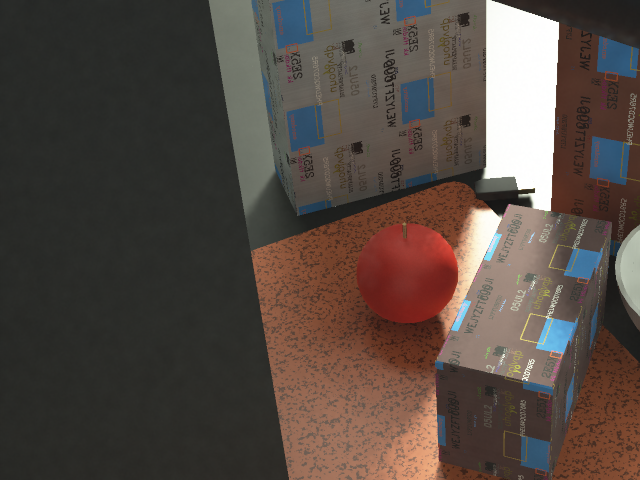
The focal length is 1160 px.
The point at (16, 269) is how far from the camera?
About 481 mm
The box near (522, 344) is how far from the camera?
About 593 mm
The point at (493, 393) is how far from the camera?
About 587 mm
